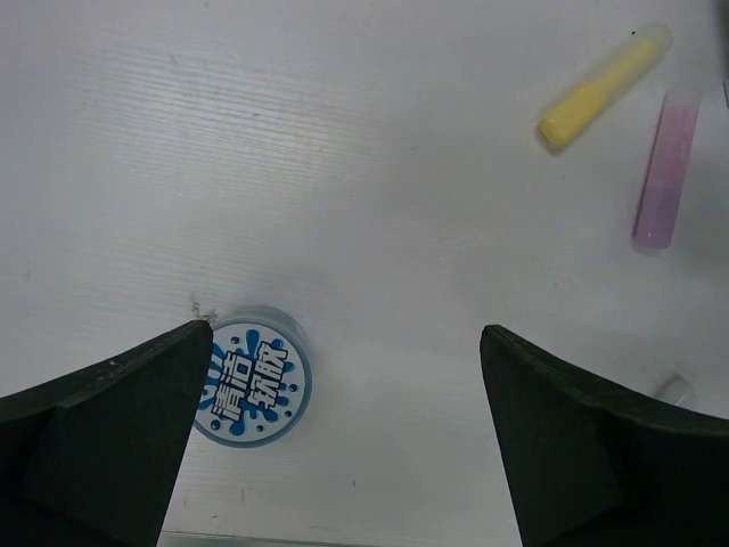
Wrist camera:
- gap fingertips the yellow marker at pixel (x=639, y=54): 30.2 cm.
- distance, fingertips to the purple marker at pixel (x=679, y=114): 31.7 cm.
